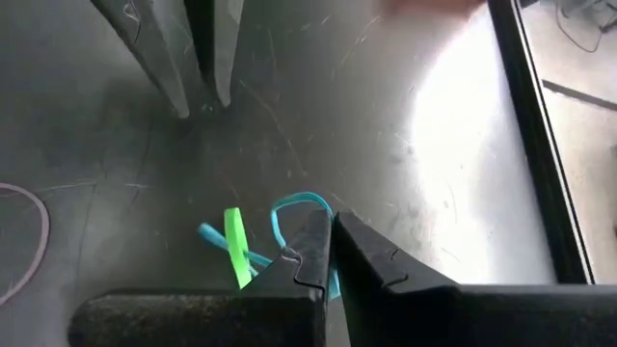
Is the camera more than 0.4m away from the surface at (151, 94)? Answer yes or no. No.
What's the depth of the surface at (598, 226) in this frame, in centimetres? 202.0cm.
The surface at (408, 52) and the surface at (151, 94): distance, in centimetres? 23.5cm.
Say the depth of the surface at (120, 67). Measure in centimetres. 19.0cm.
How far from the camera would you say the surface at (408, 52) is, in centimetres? 30.7cm.
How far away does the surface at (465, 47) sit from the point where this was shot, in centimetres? 35.0cm.
